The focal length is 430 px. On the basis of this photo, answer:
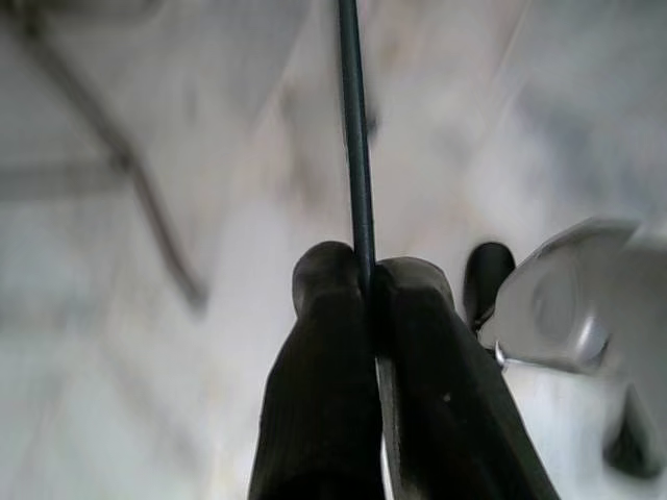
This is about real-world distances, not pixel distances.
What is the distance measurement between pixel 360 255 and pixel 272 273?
580 millimetres

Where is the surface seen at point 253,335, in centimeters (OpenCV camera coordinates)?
(-13.2, 12.9, 65.9)

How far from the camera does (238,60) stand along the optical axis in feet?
2.294

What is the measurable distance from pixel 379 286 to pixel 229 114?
67.9 centimetres

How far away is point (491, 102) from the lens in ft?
2.047

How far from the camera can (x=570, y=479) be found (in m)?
0.594

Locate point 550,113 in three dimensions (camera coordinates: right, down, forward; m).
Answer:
(0.306, -0.202, 0.613)

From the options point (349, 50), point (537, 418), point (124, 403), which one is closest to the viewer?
point (349, 50)

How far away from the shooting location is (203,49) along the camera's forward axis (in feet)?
2.392

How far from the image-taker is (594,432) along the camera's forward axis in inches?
23.31

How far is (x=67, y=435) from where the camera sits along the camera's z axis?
76.3cm

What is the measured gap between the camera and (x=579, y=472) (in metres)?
0.593

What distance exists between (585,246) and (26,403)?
0.949 meters

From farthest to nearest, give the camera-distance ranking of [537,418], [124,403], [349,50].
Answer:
[124,403] > [537,418] > [349,50]

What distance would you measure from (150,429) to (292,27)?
27.41 inches

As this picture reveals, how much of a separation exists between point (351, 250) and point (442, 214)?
0.554m

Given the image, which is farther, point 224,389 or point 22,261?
point 22,261

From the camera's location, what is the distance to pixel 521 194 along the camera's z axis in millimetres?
613

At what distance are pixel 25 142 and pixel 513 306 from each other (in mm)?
934

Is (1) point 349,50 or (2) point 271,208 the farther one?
(2) point 271,208

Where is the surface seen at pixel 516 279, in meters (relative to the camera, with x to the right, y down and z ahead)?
(0.145, 0.022, 0.347)

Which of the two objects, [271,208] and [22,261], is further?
[22,261]

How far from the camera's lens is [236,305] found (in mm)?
664
